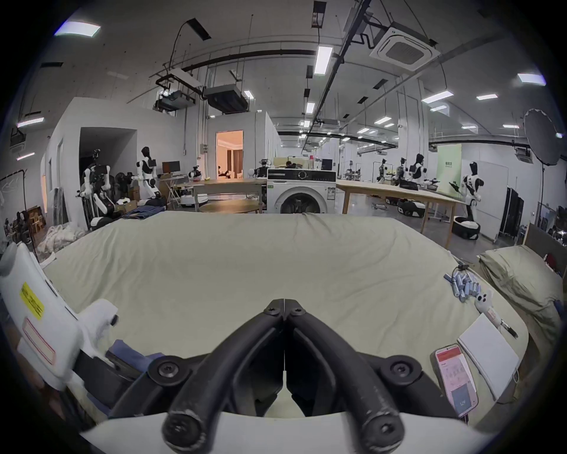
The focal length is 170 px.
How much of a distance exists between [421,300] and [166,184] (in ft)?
17.564

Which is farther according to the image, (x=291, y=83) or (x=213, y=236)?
(x=291, y=83)

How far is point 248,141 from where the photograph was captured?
18.621ft

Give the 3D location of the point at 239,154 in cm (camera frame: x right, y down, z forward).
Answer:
(-179.1, -299.1, 633.5)

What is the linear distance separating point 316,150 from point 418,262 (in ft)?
26.382

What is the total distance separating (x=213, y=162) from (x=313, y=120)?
16.476 ft

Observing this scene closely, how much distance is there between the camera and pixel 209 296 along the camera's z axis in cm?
33.8

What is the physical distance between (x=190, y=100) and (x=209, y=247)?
643.7 cm

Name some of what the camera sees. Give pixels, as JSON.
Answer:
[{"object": "pillow", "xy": [522, 277]}, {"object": "white notebook", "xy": [488, 360]}, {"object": "phone", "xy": [456, 381]}]

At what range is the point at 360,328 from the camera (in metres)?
0.260

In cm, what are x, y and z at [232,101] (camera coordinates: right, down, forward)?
(-165.0, -405.7, 428.8)

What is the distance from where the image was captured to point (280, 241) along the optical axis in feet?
2.071

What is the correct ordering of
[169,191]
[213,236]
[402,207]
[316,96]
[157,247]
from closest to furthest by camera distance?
[157,247], [213,236], [402,207], [169,191], [316,96]

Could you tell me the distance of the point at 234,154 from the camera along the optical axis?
6364 mm

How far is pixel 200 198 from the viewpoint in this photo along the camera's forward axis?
144.63 inches

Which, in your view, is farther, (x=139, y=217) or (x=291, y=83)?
(x=291, y=83)

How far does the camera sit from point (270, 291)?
14.55 inches

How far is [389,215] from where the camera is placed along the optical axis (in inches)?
136.12
